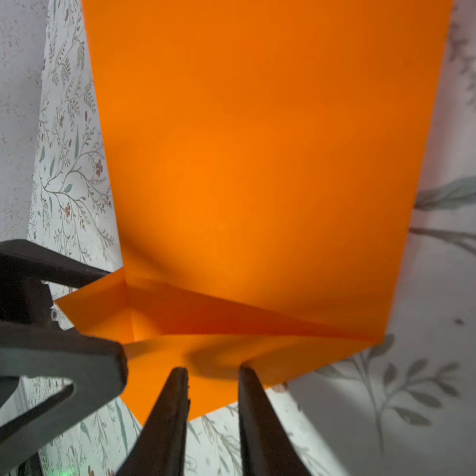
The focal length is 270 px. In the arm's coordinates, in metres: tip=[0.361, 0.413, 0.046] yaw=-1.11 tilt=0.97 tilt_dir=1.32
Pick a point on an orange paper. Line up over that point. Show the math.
Orange paper: at (267, 104)
Where the gripper would land: (223, 378)
Offset right in the picture ~ 0.033 m
Offset up in the picture ~ 0.080 m
Picture right, in the arm's axes = (cos(yaw), sin(yaw)) = (cos(-1.11), sin(-1.11)) = (0.445, -0.896)
Picture up, in the arm's axes = (-sin(yaw), cos(yaw)) = (0.896, 0.445)
Move = offset right * picture right + offset up * picture up = 0.033 * (0.445, -0.896) + 0.080 * (0.896, 0.445) = (0.086, 0.006) m
Goal = tip + move = (0.361, 0.413) + (0.086, 0.006) = (0.447, 0.419) m
Length of the move = sqrt(0.086**2 + 0.006**2) = 0.086 m
Lined up before the move (within 0.02 m)? 0.086 >= 0.02, so no
